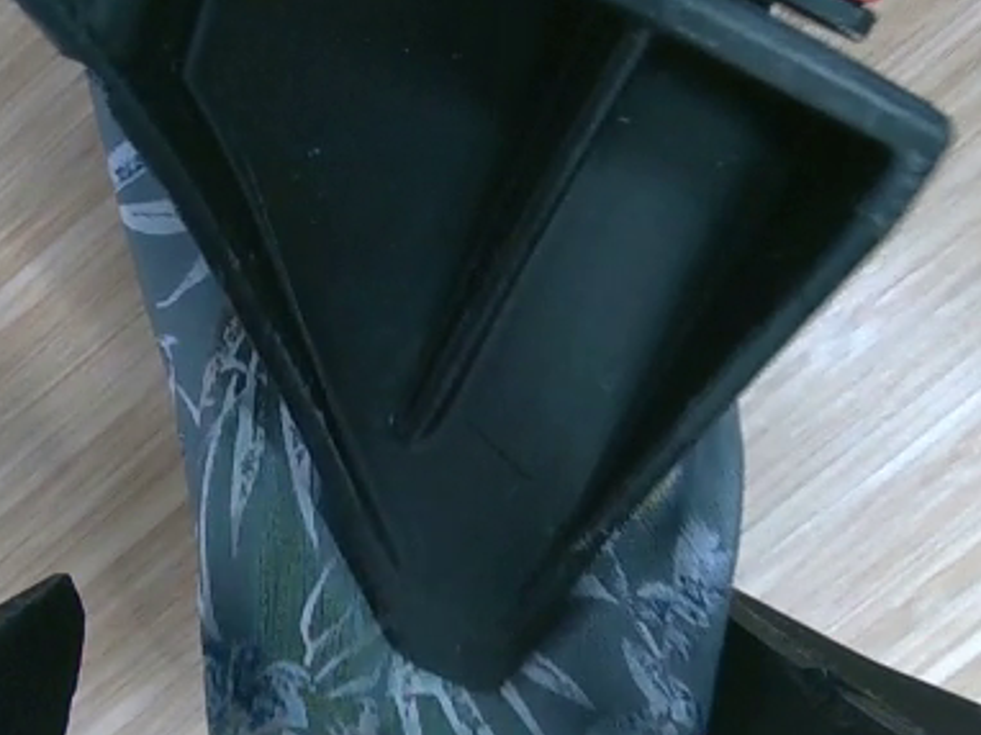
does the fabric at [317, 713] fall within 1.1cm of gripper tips no
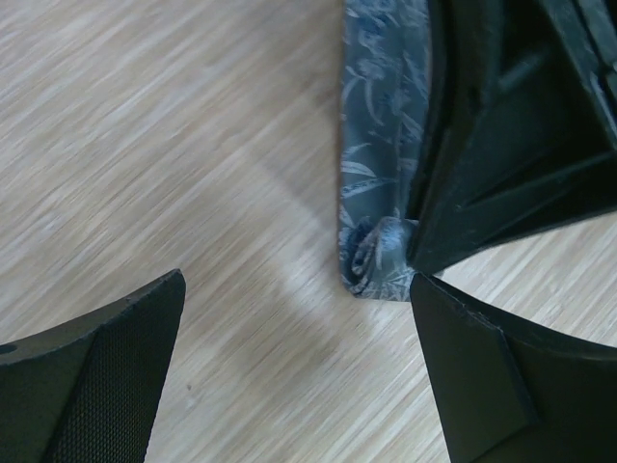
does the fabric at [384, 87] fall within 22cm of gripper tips yes
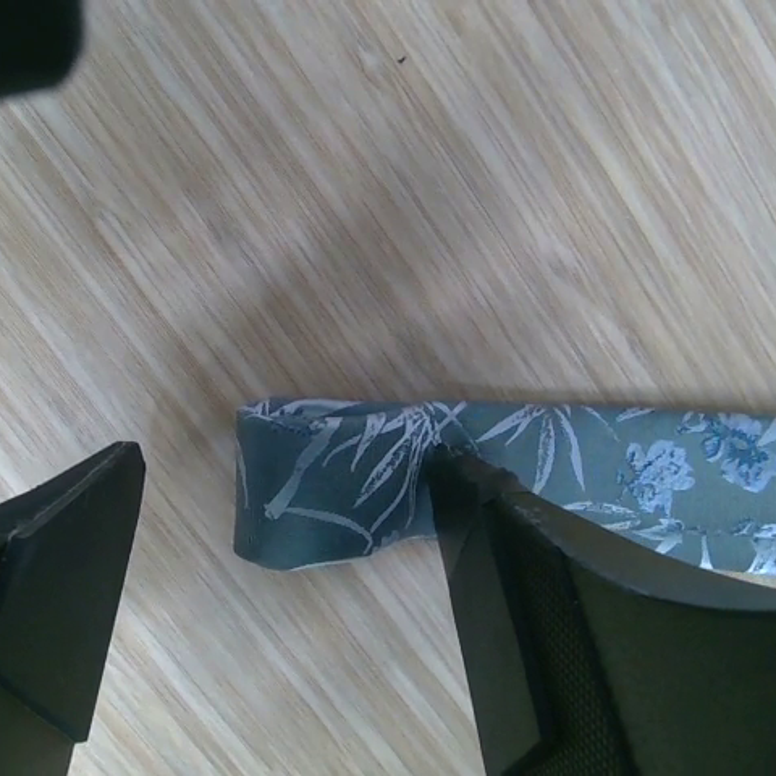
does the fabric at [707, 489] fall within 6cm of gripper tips no
